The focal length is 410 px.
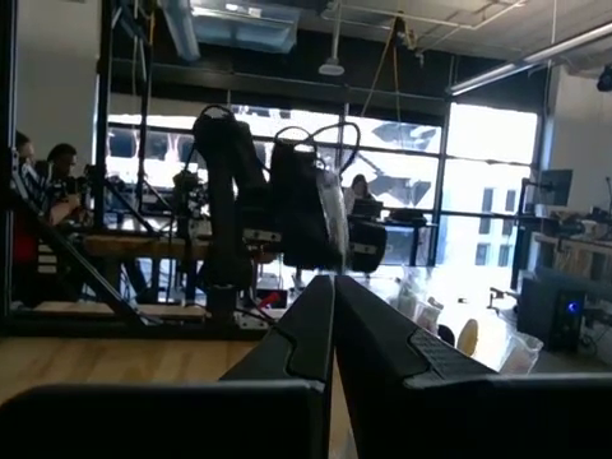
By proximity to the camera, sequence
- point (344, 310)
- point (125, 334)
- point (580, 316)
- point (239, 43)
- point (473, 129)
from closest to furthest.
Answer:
point (344, 310)
point (125, 334)
point (580, 316)
point (239, 43)
point (473, 129)

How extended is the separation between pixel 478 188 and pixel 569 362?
7.388ft

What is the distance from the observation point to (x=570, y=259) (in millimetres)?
3482

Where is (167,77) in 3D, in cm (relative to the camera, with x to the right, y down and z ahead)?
(-136.9, -150.7, 406.1)

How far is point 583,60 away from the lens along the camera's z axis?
4.12 metres

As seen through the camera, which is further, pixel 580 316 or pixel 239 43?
pixel 239 43

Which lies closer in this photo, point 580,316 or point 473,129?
point 580,316

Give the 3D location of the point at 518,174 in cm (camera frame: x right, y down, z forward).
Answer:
(236.8, -62.0, 463.4)

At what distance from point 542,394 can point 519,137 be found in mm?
5215

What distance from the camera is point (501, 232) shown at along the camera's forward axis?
4.67 meters

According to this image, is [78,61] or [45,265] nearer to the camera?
[45,265]

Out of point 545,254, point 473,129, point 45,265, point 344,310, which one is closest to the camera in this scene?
point 344,310

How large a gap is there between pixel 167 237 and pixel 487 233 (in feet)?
12.92

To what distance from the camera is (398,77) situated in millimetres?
4445

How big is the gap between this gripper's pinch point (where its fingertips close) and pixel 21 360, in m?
0.64

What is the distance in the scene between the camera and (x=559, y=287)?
120.61 inches

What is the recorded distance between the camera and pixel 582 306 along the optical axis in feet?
10.06

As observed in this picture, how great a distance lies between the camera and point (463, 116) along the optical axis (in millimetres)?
4564

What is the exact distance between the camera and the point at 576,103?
4113mm

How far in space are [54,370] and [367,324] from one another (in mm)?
620

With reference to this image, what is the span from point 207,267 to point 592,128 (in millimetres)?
4516

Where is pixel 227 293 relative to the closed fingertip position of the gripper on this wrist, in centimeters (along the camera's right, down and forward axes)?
(-14.5, 9.4, 61.1)

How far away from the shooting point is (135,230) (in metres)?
1.82

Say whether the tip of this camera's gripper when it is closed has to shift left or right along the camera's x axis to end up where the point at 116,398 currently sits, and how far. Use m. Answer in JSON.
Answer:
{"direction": "left", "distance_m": 0.025}

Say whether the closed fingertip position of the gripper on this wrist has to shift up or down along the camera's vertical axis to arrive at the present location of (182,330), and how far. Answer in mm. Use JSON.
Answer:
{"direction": "down", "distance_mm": 155}

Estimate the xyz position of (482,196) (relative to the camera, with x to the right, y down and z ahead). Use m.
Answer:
(1.965, -0.364, 4.634)

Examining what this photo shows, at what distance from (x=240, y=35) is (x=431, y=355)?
4353mm
